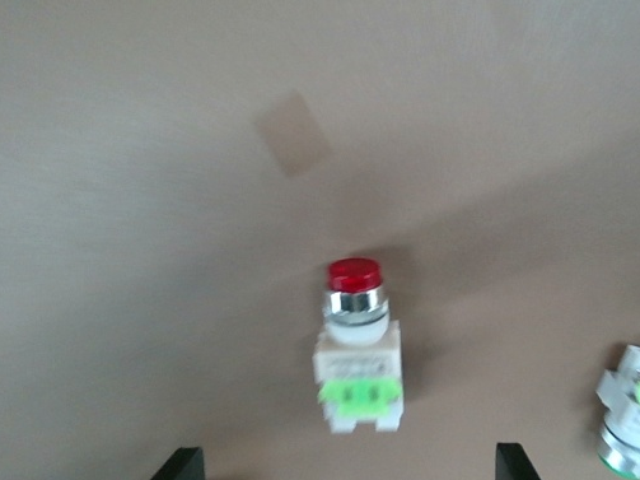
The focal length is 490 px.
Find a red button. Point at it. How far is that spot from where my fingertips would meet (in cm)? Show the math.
Where the fingertips would meet: pixel (353, 456), depth ~ 16.4 cm
Red button: pixel (350, 274), depth ~ 21.0 cm
Forward = object depth - fingertip depth = 21.0 - 16.4 = 4.6 cm
Right of the fingertips ~ -0.4 cm
Down from the fingertips ~ -6.1 cm
Straight-line distance = sqrt(forward**2 + right**2 + down**2) = sqrt(4.6**2 + (-0.4)**2 + (-6.1)**2) = 7.7 cm
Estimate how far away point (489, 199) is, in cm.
21.7
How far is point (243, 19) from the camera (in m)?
0.193
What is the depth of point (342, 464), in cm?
27.1
